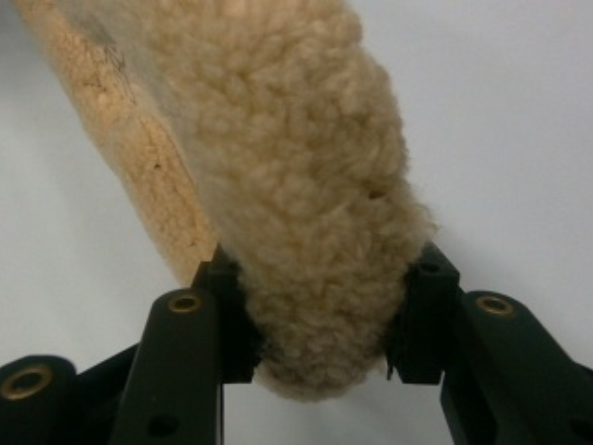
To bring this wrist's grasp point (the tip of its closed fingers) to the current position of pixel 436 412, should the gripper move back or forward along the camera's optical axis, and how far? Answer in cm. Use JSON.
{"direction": "forward", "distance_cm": 4.7}

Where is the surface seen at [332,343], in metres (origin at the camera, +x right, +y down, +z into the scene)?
(0.007, 0.024, 0.079)

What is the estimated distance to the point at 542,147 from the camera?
0.213 meters

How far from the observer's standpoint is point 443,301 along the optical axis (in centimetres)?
7.7

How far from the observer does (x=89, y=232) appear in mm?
191

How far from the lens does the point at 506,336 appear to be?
0.220 ft

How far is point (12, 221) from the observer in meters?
0.194

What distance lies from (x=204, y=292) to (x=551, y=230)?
0.179 m

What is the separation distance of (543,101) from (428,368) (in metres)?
0.204

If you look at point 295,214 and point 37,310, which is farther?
point 37,310

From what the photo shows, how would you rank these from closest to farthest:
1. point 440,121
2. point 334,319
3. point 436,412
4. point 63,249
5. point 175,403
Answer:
1. point 175,403
2. point 334,319
3. point 436,412
4. point 63,249
5. point 440,121

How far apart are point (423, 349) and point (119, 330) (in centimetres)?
13.9

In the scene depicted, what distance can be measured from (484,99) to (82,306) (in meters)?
0.232

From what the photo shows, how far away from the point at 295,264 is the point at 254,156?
0.066ft

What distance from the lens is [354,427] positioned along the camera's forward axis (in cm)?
15.7

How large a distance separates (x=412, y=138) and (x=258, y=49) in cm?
16.8

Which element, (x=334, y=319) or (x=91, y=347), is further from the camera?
(x=91, y=347)

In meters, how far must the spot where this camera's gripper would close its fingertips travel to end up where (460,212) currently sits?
0.113

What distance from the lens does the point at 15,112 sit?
0.735 feet

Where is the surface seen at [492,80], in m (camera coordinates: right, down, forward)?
(0.110, -0.080, 0.232)

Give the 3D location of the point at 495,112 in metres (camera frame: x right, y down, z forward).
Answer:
(0.107, -0.060, 0.223)

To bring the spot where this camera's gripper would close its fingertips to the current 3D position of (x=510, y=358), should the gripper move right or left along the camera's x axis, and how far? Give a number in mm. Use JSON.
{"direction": "right", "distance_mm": 29}

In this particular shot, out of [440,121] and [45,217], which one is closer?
[45,217]

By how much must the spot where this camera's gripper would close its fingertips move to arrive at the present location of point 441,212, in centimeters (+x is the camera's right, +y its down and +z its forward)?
(6.7, -1.1, 8.4)

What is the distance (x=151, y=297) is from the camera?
17.8 centimetres

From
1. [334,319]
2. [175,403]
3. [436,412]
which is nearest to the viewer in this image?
[175,403]

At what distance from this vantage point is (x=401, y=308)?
3.20 inches
